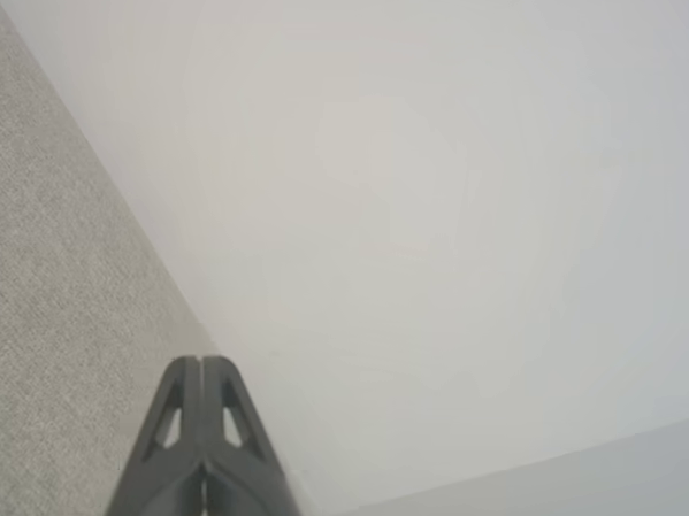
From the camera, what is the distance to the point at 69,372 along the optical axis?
23.4 cm

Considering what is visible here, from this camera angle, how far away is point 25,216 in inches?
9.91

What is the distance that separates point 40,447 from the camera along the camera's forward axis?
0.199 m

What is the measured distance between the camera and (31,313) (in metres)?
0.226

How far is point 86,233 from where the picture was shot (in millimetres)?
307

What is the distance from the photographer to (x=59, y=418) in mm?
216

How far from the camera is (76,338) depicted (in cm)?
25.0

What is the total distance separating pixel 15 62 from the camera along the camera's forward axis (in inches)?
12.70

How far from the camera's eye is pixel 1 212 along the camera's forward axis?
235 mm
